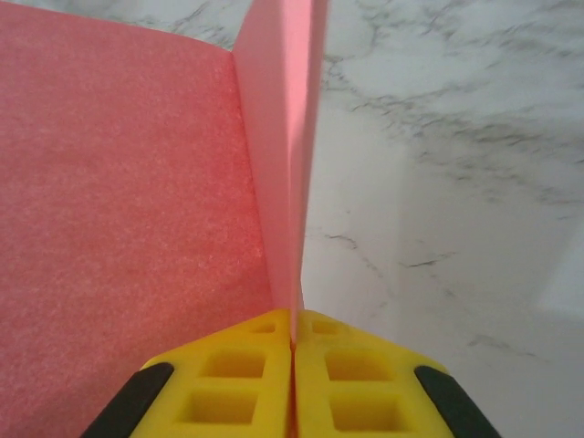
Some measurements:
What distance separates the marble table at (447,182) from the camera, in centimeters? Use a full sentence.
The distance from the camera to the marble table at (447,182) is 17.6cm.
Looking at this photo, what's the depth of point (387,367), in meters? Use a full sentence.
From where the picture was taken, point (387,367) is about 0.065m away.
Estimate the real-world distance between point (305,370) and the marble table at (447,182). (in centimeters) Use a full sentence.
The distance of point (305,370) from the marble table at (447,182) is about 14.2cm.
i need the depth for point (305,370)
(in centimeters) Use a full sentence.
The estimated depth of point (305,370) from the camera is 6.3cm.
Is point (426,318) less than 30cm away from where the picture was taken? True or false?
True.
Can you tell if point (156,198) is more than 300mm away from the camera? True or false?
False.
